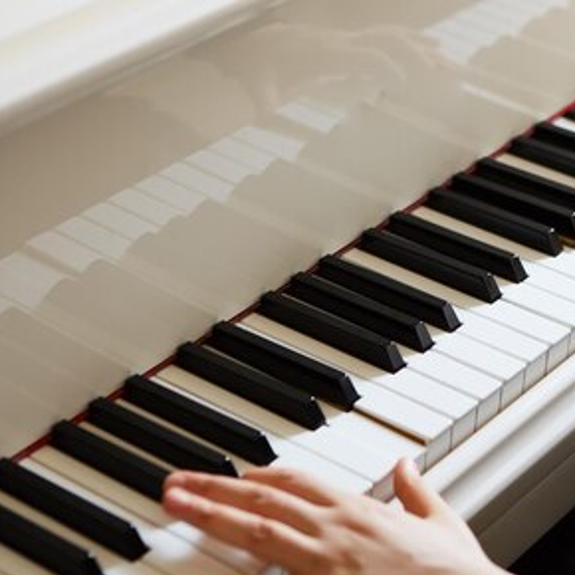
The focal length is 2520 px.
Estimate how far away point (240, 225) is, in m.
1.400
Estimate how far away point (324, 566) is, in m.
1.238
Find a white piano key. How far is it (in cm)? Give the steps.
Location: (284, 429)
Edges: (159, 373), (375, 470)
Size in the image = √((375 − 159)² + (470 − 373)²) = 237 px
Real size ≈ 12.7 cm
Distance from the camera = focal length × real size / size in the image = 2520 × 12.7 / 237 = 135.0 cm
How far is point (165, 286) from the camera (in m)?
1.370
